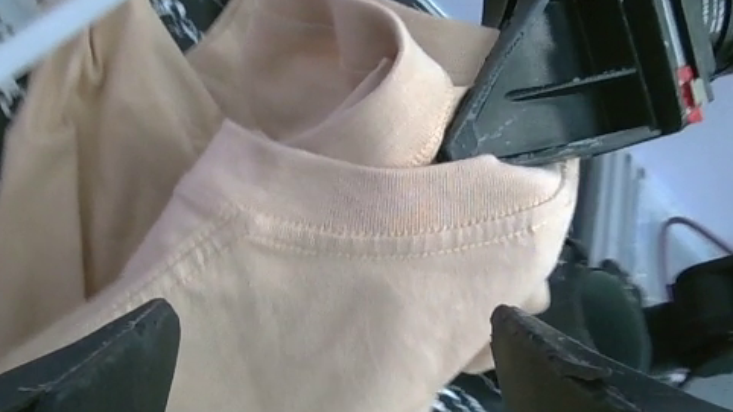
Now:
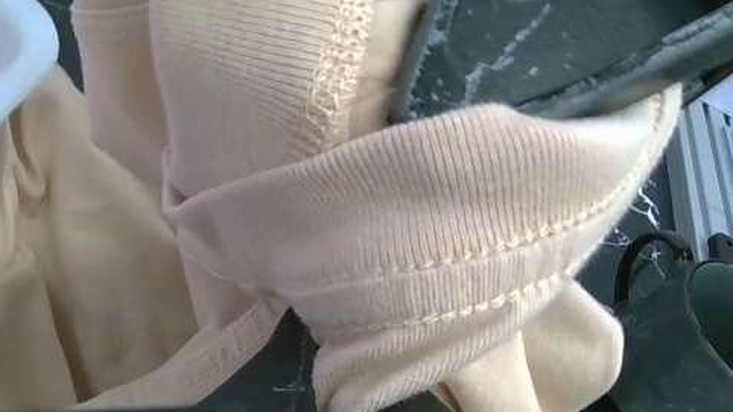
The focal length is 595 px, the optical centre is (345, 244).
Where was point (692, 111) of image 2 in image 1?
[617, 158]
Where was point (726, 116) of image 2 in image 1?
[641, 169]
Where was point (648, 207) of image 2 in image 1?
hidden
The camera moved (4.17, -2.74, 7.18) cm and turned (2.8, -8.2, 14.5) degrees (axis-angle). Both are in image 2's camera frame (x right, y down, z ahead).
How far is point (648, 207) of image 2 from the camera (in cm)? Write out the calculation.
Same point in image 1: hidden, so can't triangulate
Estimated depth ~ 52.2 cm
